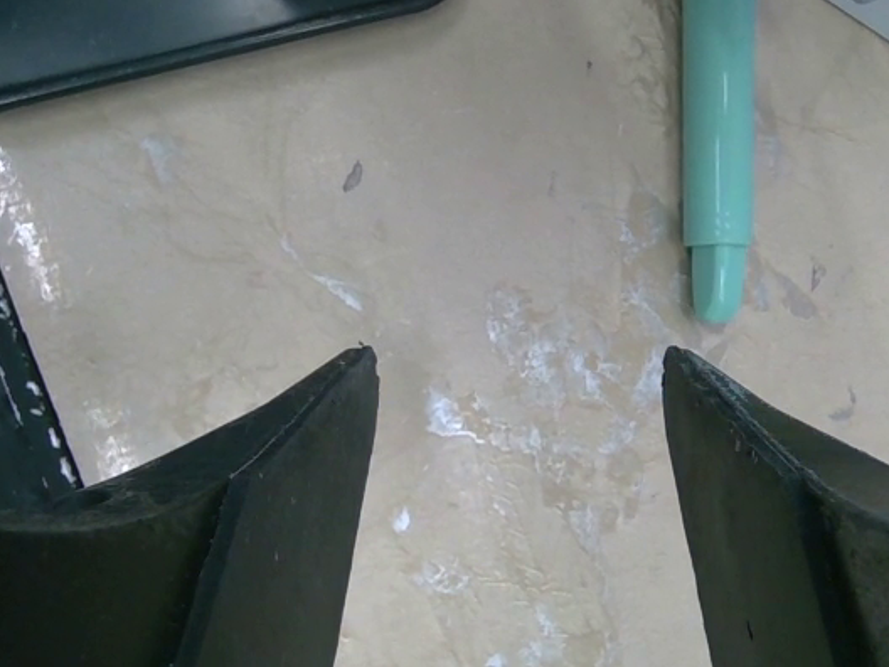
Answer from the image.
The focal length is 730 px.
The gripper backs away from the tube at pixel (721, 115) by moving to the left.
In the image, the sideways direction toward the black tray at pixel (135, 12) for the gripper is left.
Considering only the image's vertical axis, the way the black tray at pixel (135, 12) lies from the tube at pixel (721, 115) is up.
